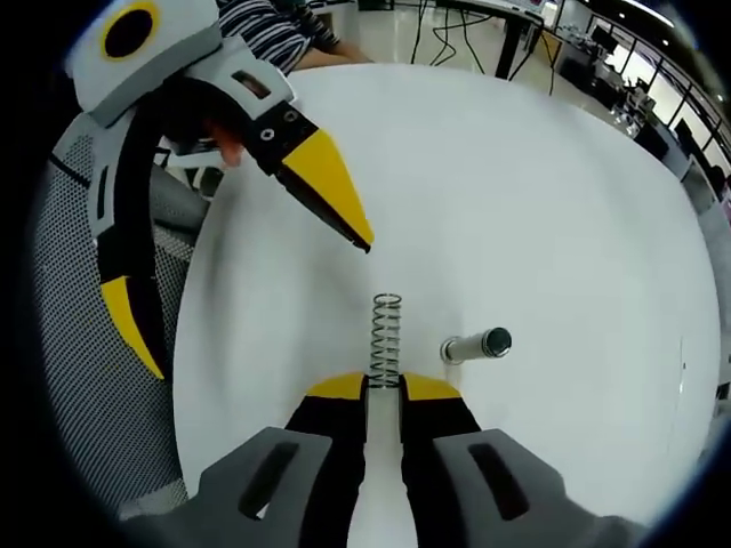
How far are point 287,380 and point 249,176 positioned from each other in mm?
176

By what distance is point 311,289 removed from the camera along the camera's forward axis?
14.7cm

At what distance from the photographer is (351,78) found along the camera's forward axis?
0.850 ft

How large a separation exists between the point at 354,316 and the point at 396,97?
251mm

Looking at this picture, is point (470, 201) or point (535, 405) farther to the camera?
point (470, 201)

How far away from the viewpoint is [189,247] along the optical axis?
166mm

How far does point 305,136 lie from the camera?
3.12 inches

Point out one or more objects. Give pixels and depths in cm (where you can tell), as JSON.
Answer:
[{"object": "small silver coiled wire spring", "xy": [387, 331]}, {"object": "short upright grey metal pin", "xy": [480, 344], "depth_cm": 8.0}]

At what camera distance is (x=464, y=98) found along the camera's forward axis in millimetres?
235

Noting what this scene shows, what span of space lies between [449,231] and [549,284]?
8.6 centimetres

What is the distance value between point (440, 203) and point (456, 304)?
2.96 inches

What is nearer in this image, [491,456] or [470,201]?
[491,456]

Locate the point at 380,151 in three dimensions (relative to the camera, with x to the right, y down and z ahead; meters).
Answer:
(0.006, -0.103, 0.192)

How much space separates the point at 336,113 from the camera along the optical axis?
0.722ft

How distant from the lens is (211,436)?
108mm

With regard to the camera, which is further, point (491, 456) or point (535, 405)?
point (535, 405)

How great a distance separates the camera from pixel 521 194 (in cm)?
17.3

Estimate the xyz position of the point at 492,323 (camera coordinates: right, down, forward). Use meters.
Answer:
(0.073, 0.033, 0.135)
